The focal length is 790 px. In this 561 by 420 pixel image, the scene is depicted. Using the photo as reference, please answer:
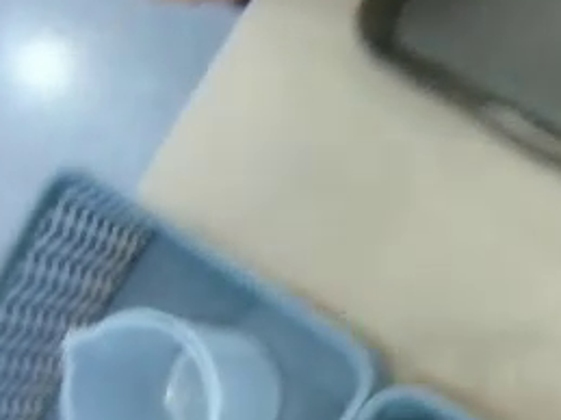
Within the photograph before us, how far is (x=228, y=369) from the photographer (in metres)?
0.418

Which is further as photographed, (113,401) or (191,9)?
(191,9)

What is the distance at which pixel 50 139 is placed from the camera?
1.742 meters

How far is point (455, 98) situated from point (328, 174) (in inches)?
3.96

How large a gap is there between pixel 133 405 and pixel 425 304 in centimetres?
19.3

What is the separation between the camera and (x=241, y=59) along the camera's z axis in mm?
563

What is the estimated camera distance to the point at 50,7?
6.004 ft

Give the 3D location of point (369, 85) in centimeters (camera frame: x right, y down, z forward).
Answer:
(6.0, -8.5, 52.7)

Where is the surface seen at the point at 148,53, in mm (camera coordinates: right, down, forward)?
(-292, -348, 1703)

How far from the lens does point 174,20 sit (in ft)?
5.580

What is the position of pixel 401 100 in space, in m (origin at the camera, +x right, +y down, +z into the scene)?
(0.080, -0.073, 0.517)

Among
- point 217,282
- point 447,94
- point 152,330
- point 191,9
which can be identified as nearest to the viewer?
point 152,330

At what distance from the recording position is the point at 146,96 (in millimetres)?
1680

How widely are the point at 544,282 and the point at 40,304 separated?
1.036ft

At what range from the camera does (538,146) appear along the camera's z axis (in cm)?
44.2

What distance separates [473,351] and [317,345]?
3.90 inches

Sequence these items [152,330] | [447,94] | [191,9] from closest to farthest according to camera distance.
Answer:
1. [152,330]
2. [447,94]
3. [191,9]

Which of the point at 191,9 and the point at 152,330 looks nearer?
the point at 152,330

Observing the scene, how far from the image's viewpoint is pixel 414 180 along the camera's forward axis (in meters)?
0.503

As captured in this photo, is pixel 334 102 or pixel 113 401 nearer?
pixel 113 401

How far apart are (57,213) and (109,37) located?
138.0 cm

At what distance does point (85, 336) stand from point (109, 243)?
0.103 meters

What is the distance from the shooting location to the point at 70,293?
0.503 m
